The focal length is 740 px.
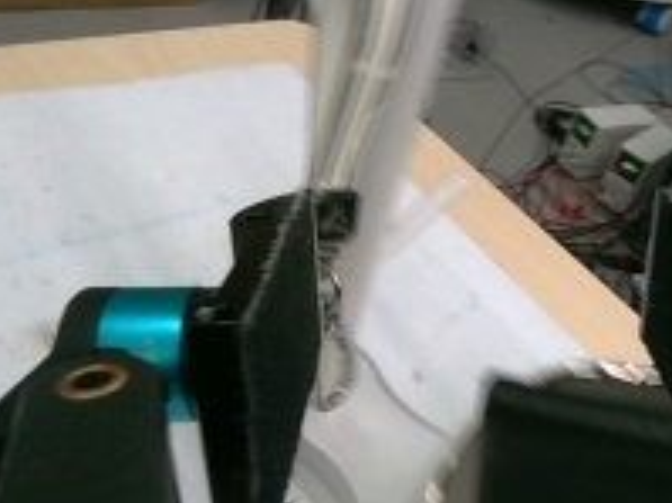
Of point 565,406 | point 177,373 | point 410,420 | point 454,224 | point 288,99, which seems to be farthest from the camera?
point 288,99

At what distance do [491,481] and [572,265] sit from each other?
0.281 m

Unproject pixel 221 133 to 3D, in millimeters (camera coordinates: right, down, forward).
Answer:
(-68, -71, 462)

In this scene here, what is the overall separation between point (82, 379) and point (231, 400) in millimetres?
15

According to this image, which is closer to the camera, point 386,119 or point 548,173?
point 386,119

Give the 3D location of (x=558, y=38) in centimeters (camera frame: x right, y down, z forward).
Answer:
(73.4, -69.8, 237.2)

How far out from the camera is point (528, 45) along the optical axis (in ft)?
7.482

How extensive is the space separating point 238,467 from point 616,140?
174.3 cm

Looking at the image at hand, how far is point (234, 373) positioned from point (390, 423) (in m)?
0.233

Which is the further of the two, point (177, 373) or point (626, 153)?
point (626, 153)

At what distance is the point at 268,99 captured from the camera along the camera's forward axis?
50.1 centimetres

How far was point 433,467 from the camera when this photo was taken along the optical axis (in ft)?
0.950

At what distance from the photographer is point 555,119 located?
1.828 metres

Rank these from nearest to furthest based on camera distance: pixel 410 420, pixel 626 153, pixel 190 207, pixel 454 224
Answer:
1. pixel 410 420
2. pixel 190 207
3. pixel 454 224
4. pixel 626 153

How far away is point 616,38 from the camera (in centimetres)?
246.4

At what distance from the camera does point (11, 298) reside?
1.112 feet

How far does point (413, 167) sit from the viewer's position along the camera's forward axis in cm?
47.6

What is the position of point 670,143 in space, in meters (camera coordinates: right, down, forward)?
(0.769, -0.250, 1.620)

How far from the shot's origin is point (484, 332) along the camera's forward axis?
1.216 ft

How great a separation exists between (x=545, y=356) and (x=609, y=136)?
1441 mm

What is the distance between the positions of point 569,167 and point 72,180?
1.471m

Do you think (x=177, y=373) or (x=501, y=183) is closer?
(x=177, y=373)

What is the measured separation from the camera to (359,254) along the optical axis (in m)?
0.254
